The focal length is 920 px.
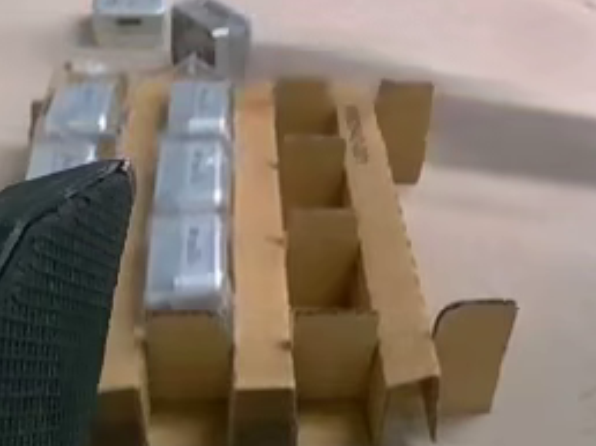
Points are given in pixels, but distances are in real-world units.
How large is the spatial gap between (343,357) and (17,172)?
0.199 m

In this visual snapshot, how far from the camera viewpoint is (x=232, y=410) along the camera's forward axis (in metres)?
0.275

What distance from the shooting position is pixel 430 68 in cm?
51.1

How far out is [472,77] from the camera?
504 millimetres

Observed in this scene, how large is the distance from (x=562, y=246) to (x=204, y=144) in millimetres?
161

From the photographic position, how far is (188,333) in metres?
0.274

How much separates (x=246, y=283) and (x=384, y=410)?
5.8 centimetres

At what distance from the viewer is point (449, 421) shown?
1.018ft

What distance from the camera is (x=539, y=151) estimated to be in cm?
44.6

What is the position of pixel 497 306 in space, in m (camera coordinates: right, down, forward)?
(0.061, 0.025, 0.278)

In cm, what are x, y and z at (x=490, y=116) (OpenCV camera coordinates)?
(10.1, -5.6, 47.1)

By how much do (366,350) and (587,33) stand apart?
36.5 centimetres

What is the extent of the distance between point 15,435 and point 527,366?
278 millimetres

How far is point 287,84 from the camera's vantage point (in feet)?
1.263

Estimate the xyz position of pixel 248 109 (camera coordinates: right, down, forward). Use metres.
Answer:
(-0.020, -0.047, 0.377)

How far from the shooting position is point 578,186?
424 mm

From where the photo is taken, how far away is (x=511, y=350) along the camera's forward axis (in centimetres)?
33.6
